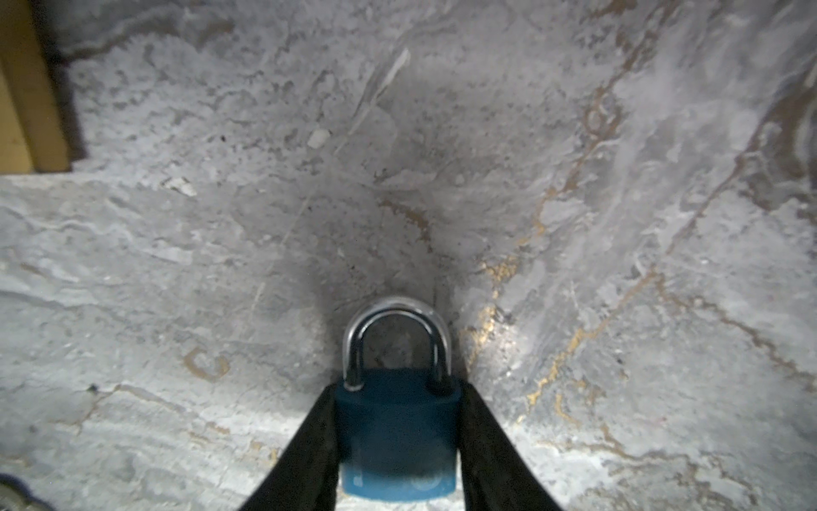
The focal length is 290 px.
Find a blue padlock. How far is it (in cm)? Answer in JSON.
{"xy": [395, 407], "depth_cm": 7.9}
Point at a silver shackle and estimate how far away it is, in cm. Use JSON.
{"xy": [392, 305], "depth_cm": 8.5}
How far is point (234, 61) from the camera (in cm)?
7.2
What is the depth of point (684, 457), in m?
0.102
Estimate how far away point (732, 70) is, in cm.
7.2
